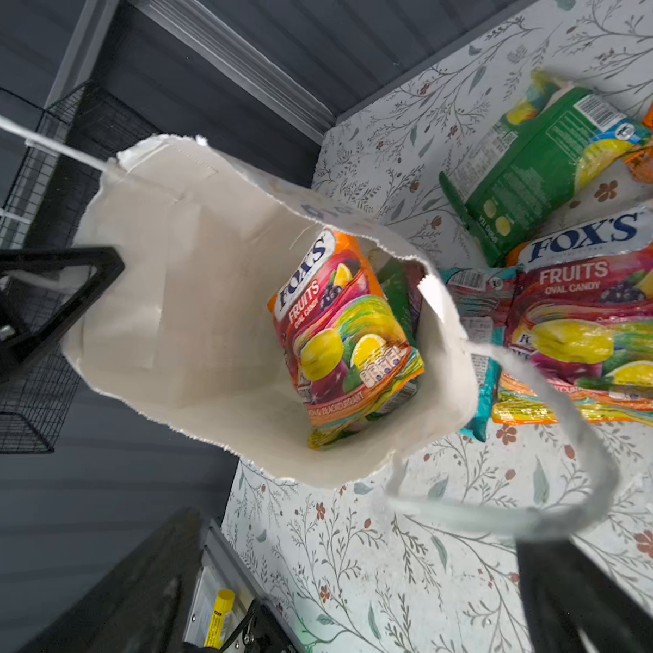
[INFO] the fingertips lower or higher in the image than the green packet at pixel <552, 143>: lower
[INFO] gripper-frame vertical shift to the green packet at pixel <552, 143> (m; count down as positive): -0.072
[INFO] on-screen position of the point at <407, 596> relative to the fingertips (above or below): below
